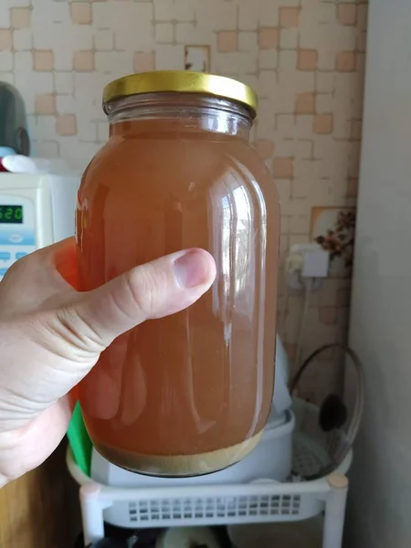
How wide is the glass jar from the gripper's point of view?
A. 4.4 inches
B. 8.8 inches
A
Length of the glass jar (longest side)?
A. 22.1 inches
B. 14.1 inches
C. 5.7 inches
D. 9.0 inches
D
Length of the straight line joining the glass jar near (170, 211) and the gold metal lid near (180, 85)?
A. 5.1 inches
B. 2.7 inches
B
Along its longest axis, how long is the gold metal lid?
A. 1.5 inches
B. 6.7 inches
C. 3.2 inches
C
